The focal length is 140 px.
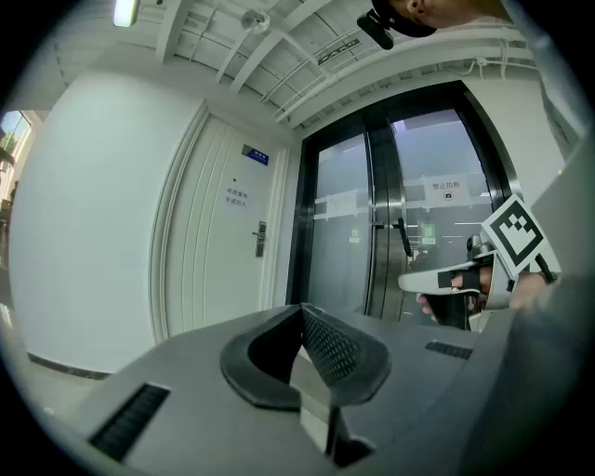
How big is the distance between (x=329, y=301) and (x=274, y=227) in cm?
96.5

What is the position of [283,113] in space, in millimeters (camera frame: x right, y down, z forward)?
(-205, -1569, 1461)

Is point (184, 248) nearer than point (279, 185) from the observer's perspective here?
Yes

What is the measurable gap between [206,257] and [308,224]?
1.15 metres

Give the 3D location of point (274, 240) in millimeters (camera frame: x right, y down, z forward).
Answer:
(-259, 42, 1474)

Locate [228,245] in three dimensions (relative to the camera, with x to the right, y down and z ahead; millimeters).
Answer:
(-636, 86, 1185)

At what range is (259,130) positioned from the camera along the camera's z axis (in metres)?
1.39

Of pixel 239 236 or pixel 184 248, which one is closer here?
pixel 184 248

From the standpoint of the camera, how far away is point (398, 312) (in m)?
0.87

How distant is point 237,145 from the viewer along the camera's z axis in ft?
4.05

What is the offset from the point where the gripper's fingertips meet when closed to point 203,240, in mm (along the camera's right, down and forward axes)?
(-808, -21, 933)

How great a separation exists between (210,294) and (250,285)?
1.264ft

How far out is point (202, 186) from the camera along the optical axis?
1.03m

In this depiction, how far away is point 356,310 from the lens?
1144 mm

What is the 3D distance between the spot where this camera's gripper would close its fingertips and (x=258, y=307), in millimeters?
1493

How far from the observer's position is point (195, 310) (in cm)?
95.5

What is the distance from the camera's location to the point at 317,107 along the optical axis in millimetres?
1395

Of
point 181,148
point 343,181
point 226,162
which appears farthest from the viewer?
point 343,181

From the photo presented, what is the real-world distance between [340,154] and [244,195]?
1.20m

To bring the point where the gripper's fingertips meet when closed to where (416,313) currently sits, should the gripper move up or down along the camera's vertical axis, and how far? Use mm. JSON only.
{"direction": "down", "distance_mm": 522}

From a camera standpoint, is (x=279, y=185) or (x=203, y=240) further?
(x=279, y=185)

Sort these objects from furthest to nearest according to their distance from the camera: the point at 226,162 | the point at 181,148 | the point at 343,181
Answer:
the point at 343,181
the point at 226,162
the point at 181,148

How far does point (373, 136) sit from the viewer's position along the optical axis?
1.21 metres

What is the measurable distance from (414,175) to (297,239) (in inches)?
52.52

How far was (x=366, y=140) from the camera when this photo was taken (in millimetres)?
1223

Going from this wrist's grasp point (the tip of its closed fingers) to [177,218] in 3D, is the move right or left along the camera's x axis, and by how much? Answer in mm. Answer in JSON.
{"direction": "left", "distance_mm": 966}

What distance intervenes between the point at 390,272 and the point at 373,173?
35.67 inches
